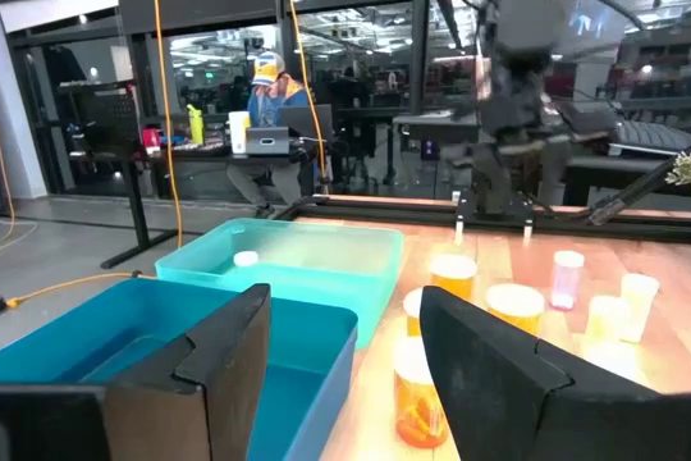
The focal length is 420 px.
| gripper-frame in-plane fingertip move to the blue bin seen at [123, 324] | 208 mm to the left / 181 mm down |
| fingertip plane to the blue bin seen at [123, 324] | 278 mm |
